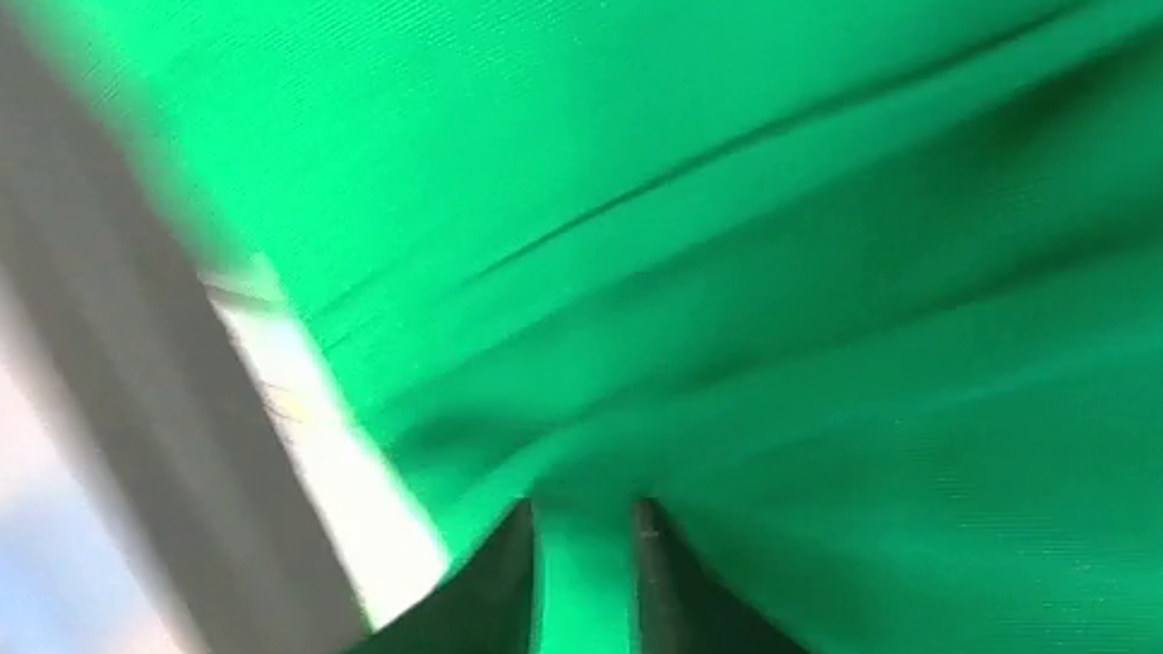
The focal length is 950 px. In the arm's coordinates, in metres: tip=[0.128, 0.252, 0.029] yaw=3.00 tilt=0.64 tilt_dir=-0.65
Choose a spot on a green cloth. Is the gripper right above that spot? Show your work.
Green cloth: at (861, 183)
Where the gripper would land: (599, 504)
Gap right in the picture ≈ 0.030 m
Gap up in the picture ≈ 0.057 m
Picture right, in the arm's axes = (cos(yaw), sin(yaw)) = (cos(3.00), sin(3.00)) = (-0.990, 0.141)
Picture up, in the arm's axes = (-sin(yaw), cos(yaw)) = (-0.141, -0.990)
Move = gap right · picture right + gap up · picture up = 0.030 · (-0.990, 0.141) + 0.057 · (-0.141, -0.990) = (-0.038, -0.052) m
Goal = tip + move = (0.128, 0.252) + (-0.038, -0.052) = (0.090, 0.200) m
Distance to move = √((-0.038)² + (-0.052)²) = 0.064 m
Lined up (within 0.02 m)? 0.064 ≥ 0.02, so no
